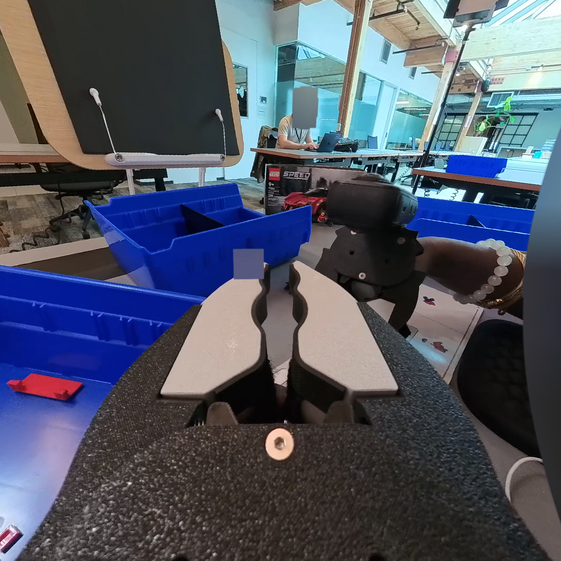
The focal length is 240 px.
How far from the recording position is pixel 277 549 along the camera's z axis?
0.037m

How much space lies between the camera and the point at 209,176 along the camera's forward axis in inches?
187.65

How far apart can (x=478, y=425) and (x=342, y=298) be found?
0.713 feet

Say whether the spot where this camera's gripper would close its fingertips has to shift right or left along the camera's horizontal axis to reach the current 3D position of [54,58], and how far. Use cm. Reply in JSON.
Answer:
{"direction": "left", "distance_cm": 30.4}

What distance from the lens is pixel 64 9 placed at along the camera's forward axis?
31.4cm

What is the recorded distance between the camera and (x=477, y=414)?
0.688 feet

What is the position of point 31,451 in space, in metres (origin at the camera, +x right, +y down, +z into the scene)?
(-0.173, 0.119, 0.164)

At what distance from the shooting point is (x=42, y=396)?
0.640ft

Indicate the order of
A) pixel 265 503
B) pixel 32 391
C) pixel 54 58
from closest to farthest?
pixel 265 503 < pixel 32 391 < pixel 54 58

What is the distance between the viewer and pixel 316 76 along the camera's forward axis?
16.215 ft

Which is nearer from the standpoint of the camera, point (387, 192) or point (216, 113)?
point (387, 192)

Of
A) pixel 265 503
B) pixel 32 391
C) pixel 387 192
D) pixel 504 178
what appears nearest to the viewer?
pixel 265 503

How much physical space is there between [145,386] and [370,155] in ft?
11.939

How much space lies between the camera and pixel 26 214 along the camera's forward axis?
2.516 metres

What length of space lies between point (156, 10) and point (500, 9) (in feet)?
7.141

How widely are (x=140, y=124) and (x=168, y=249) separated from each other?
28.8cm

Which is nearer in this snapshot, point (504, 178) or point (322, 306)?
point (322, 306)

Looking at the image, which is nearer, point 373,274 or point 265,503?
point 265,503

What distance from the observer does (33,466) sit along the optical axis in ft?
0.514

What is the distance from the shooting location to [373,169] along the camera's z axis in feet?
13.394

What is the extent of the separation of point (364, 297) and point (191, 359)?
18.6cm

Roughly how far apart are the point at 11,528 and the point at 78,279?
0.143 meters

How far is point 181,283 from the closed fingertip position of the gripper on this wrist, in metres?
0.190

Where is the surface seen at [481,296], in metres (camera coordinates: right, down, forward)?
(0.202, 0.016, 0.237)

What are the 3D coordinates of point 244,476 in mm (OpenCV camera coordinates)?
(-7, 38, 45)

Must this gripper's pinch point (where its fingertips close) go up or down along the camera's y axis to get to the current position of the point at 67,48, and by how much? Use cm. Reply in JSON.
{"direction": "up", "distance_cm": 31.0}

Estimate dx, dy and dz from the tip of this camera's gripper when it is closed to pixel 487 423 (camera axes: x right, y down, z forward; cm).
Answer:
(18.0, 13.3, 6.0)
